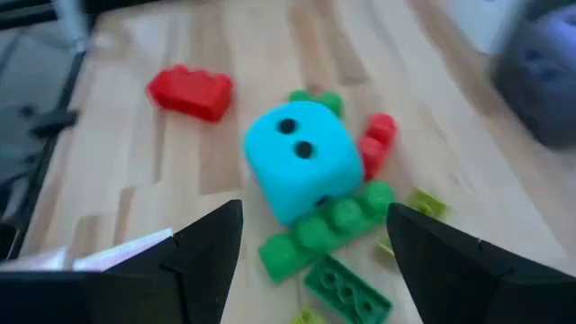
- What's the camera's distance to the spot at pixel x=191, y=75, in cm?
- About 35.9 centimetres.
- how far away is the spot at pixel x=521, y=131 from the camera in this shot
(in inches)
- Around 11.8 inches.
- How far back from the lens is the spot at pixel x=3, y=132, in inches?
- The depth is 14.7 inches.
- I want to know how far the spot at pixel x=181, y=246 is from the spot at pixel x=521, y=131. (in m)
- Around 0.355 metres, point to point.
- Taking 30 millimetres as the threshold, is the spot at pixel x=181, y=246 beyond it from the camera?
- yes
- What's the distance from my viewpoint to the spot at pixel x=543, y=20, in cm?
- About 26.2 centimetres.
